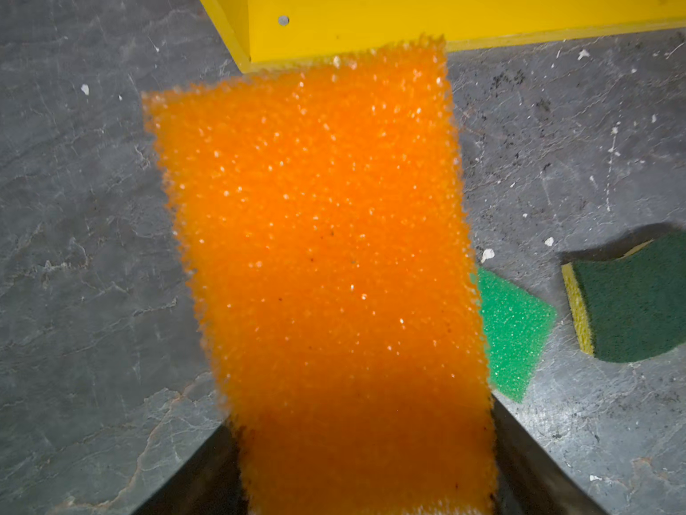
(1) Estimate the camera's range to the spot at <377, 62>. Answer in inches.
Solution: Roughly 2.5 in from the viewpoint.
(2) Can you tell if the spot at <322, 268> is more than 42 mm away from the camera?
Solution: yes
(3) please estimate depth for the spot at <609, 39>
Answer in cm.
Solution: Approximately 24.5 cm.
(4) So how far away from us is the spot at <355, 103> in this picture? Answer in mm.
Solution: The camera is 64 mm from the spot at <355, 103>.
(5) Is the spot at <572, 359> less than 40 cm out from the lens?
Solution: yes
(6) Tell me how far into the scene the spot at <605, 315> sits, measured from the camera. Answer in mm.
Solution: The camera is 195 mm from the spot at <605, 315>.
